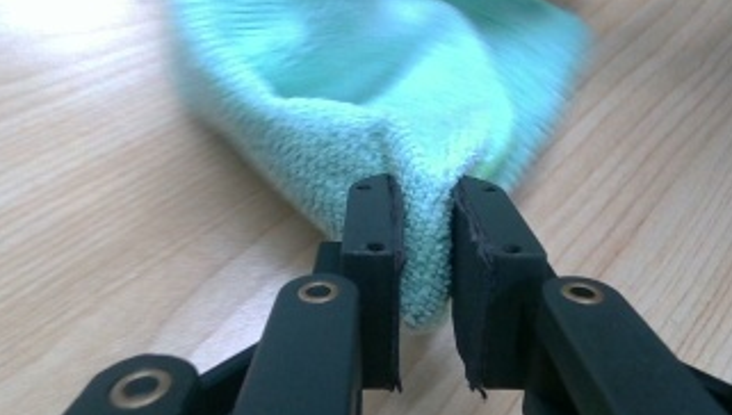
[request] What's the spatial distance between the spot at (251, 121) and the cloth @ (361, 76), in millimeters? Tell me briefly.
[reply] Just about 45 millimeters.
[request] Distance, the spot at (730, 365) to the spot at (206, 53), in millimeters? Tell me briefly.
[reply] That's roughly 157 millimeters.
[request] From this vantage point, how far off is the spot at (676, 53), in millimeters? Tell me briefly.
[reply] About 191 millimeters.
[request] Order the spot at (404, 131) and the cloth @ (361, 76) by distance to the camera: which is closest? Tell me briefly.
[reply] That's the spot at (404, 131).
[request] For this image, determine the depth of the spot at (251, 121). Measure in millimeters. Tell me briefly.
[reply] Depth: 119 millimeters.
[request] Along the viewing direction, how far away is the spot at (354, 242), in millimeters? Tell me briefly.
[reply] I'd say 80 millimeters.
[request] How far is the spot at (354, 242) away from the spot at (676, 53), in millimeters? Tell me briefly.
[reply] Straight line: 179 millimeters.
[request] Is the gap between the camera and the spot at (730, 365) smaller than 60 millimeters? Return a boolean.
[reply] False
